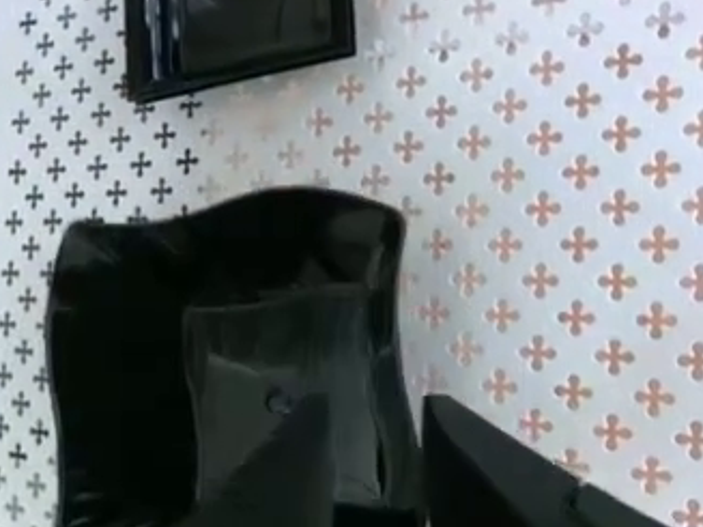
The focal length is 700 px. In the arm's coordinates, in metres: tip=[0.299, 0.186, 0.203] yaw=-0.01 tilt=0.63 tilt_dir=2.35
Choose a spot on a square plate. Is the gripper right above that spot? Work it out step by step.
Square plate: at (237, 7)
Going straight down, the gripper lands at: (486, 411)
Error right in the image ≈ -0.059 m
Error up in the image ≈ 0.101 m
Image right, in the arm's axes = (cos(yaw), sin(yaw)) = (cos(-0.01), sin(-0.01)) = (1.000, -0.010)
Image up, in the arm's axes = (-sin(yaw), cos(yaw)) = (0.010, 1.000)
Move = error right × image right + error up × image up = -0.059 × (1.000, -0.010) + 0.101 × (0.010, 1.000) = (-0.058, 0.102) m
Goal = tip + move = (0.299, 0.186) + (-0.058, 0.102) = (0.241, 0.288) m
Distance to move = √((-0.058)² + 0.102²) = 0.117 m
Lined up (within 0.02 m)? 0.117 ≥ 0.02, so no
